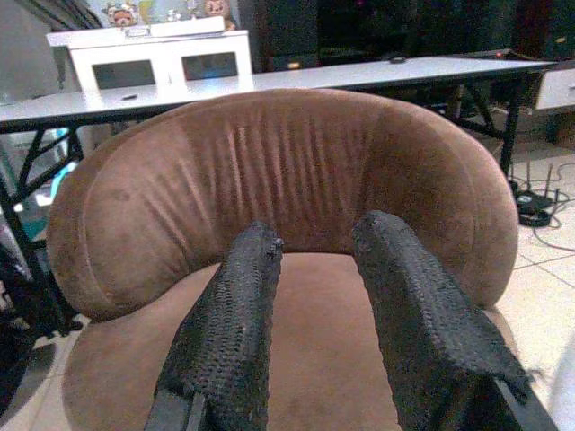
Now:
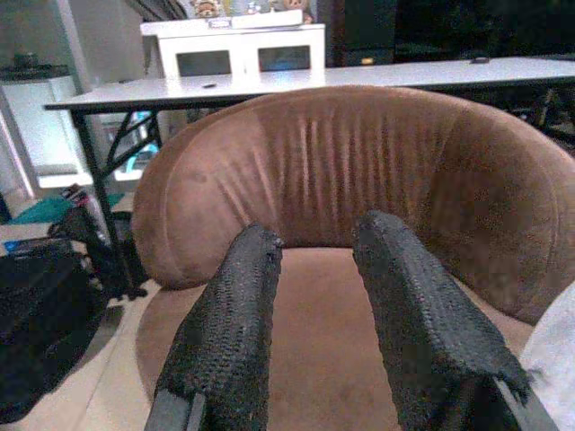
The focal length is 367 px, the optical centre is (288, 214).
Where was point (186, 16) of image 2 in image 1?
[100, 25]
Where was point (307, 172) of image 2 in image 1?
[239, 180]
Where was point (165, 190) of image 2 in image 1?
[84, 213]
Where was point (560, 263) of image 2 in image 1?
[483, 246]
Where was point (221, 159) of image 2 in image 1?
[145, 174]
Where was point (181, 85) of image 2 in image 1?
[100, 98]
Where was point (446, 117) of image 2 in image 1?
[369, 115]
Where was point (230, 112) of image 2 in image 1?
[151, 124]
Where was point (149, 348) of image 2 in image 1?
[78, 389]
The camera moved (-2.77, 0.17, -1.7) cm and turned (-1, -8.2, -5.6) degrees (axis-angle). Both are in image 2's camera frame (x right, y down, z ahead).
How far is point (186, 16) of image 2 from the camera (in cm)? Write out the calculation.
Same point in image 1: (100, 25)
Lens distortion: small
Corrected for the turn = (100, 25) rotated by (1, 8.2, 5.6) degrees = (179, 14)
Parallax in x = 179 - 186 = -7 px, too small to triangulate
Estimated depth: about 180.4 cm
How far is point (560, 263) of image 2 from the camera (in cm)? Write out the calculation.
Same point in image 1: (483, 246)
Lens distortion: small
Corrected for the turn = (483, 246) rotated by (1, 8.2, 5.6) degrees = (552, 266)
Parallax in x = 552 - 560 = -8 px, too small to triangulate
Estimated depth: about 59.5 cm
